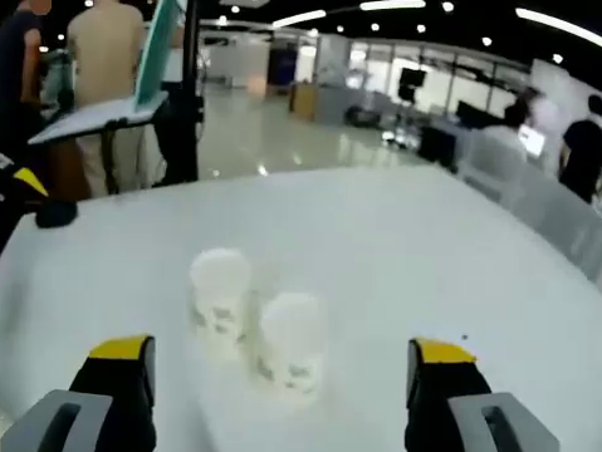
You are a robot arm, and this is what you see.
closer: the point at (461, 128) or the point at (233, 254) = The point at (233, 254)
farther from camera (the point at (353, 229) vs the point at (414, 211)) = The point at (414, 211)
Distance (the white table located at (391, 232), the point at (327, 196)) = 14.9 centimetres
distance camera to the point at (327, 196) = 52.7 centimetres
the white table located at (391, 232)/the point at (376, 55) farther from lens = The point at (376, 55)
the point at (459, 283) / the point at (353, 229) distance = 19.7 centimetres
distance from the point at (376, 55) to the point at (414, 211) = 564.6 centimetres
